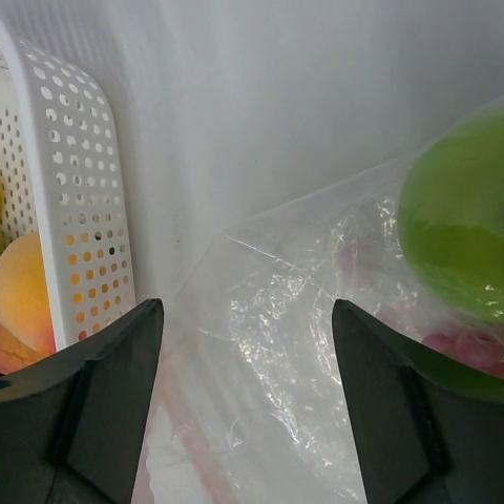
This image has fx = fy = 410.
The fingertips lie closer to one of the green apple at pixel (490, 205) and the basket at pixel (0, 105): the green apple.
